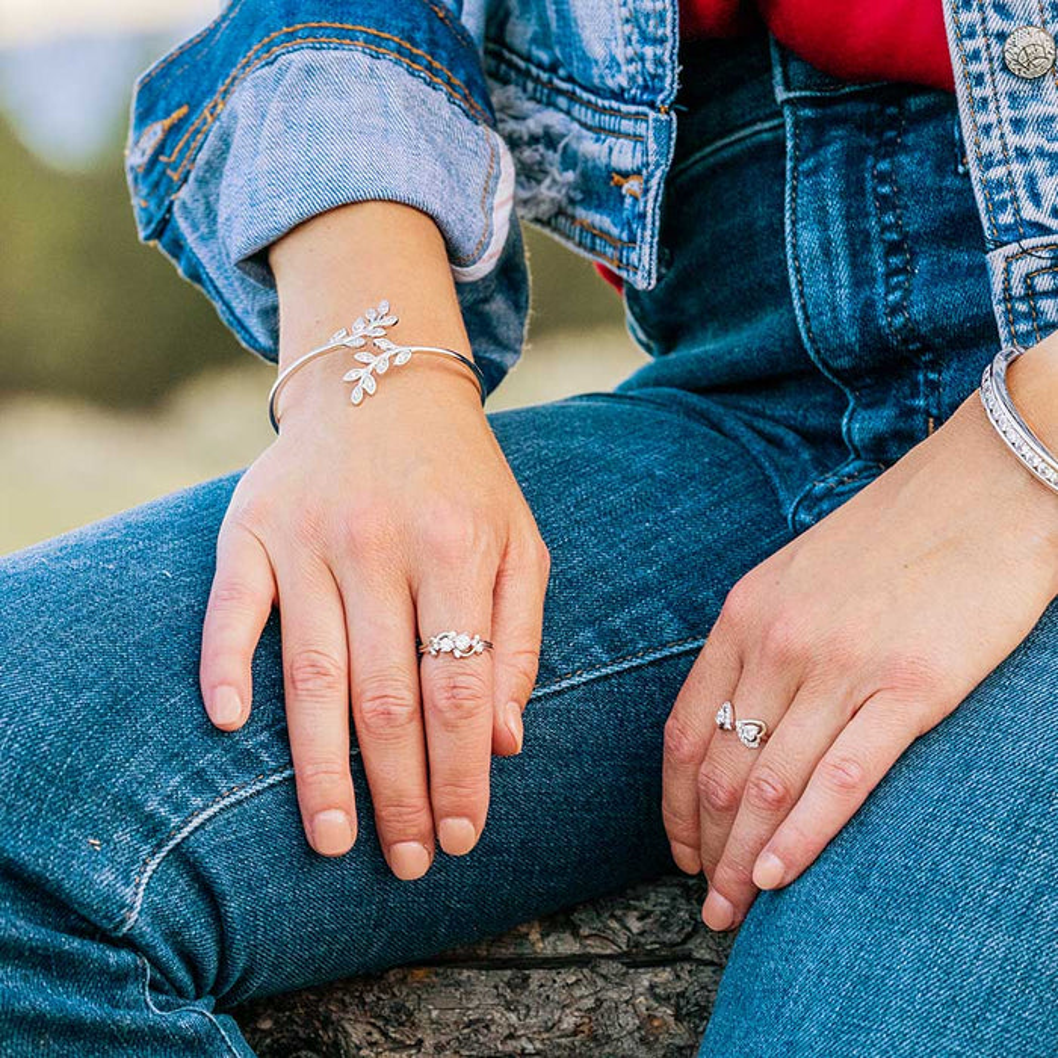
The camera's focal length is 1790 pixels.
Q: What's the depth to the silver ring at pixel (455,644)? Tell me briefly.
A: Looks like 19.4 inches.
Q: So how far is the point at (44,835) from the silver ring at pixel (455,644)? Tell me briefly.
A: Looks like 4.7 inches.
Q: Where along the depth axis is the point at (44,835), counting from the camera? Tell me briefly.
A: I'd say 18.1 inches.
